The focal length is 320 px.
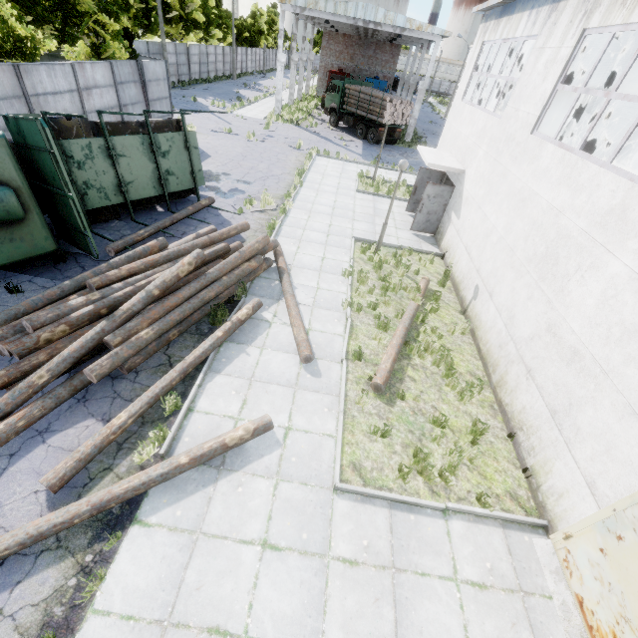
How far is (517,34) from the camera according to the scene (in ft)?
33.6

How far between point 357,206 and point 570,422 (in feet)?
43.3

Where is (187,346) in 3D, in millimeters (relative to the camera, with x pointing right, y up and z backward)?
(-3105, -649, -7555)

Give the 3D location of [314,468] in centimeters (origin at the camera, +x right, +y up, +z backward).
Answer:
(-8, -273, -584)

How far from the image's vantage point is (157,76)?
19047mm

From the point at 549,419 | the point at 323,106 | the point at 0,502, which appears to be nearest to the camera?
the point at 0,502

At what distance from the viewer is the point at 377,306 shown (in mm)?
9609

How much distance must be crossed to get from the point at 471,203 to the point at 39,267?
13.7m

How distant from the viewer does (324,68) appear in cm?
4478

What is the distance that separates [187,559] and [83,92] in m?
18.7

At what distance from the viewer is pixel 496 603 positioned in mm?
4730

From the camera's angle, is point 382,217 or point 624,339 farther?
point 382,217

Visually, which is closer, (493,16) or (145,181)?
(145,181)

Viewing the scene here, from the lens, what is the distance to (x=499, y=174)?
31.7 feet

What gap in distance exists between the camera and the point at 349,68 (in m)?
44.5

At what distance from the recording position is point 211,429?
240 inches

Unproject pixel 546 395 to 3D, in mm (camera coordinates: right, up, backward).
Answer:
(4407, -1475, -6172)

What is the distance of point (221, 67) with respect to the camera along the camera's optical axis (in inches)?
1859

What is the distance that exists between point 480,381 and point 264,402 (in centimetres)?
509

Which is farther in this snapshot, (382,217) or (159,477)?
(382,217)

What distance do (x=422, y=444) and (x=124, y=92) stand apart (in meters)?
21.7

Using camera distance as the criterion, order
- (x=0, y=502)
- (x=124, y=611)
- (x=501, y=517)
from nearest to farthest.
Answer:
(x=124, y=611) < (x=0, y=502) < (x=501, y=517)

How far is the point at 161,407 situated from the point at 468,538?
19.6 feet
